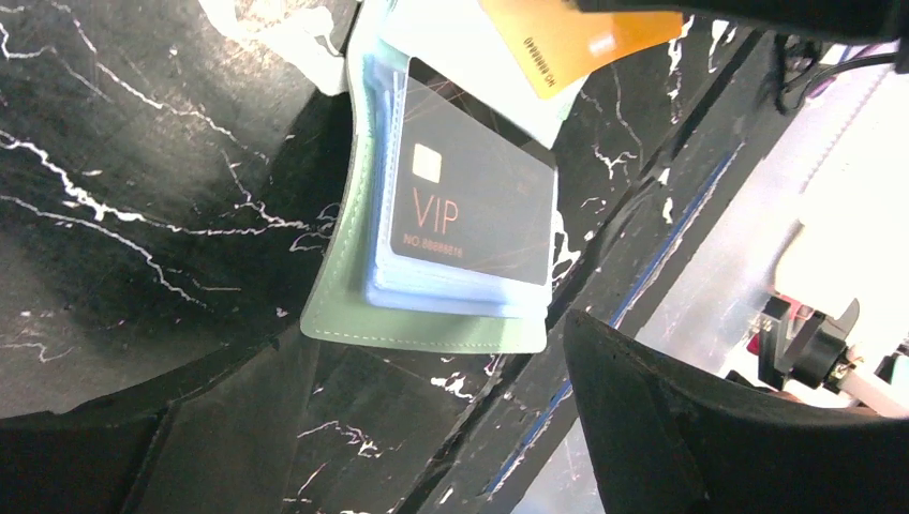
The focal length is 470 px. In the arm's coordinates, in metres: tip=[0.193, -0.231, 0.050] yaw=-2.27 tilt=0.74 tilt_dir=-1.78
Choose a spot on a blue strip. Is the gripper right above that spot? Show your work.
Blue strip: at (724, 163)
Where the gripper would land: (437, 315)
Error right in the image ~ 0.296 m
Error up in the image ~ -0.023 m, after correcting for the viewing angle (in raw pixels, the point is above the landing spot)
Image right, in the arm's axes = (cos(yaw), sin(yaw)) = (cos(-2.27), sin(-2.27)) = (-0.644, -0.765)
Image up, in the arm's axes = (-sin(yaw), cos(yaw)) = (0.765, -0.644)
Move = error right * image right + error up * image up = 0.296 * (-0.644, -0.765) + (-0.023) * (0.765, -0.644) = (-0.208, -0.212) m
Goal = tip + move = (0.193, -0.231) + (-0.208, -0.212) = (-0.015, -0.443) m
Length of the move = sqrt((-0.208)**2 + (-0.212)**2) = 0.297 m
Lined up (within 0.02 m)? 0.297 >= 0.02, so no
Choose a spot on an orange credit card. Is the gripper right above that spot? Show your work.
Orange credit card: at (563, 42)
Where the gripper would land: (437, 315)
Error right in the image ~ 0.070 m
Error up in the image ~ 0.074 m
Image right, in the arm's axes = (cos(yaw), sin(yaw)) = (cos(-2.27), sin(-2.27)) = (-0.644, -0.765)
Image up, in the arm's axes = (-sin(yaw), cos(yaw)) = (0.765, -0.644)
Move = error right * image right + error up * image up = 0.070 * (-0.644, -0.765) + 0.074 * (0.765, -0.644) = (0.012, -0.101) m
Goal = tip + move = (0.193, -0.231) + (0.012, -0.101) = (0.205, -0.332) m
Length of the move = sqrt(0.012**2 + (-0.101)**2) = 0.102 m
Lined up (within 0.02 m)? 0.102 >= 0.02, so no
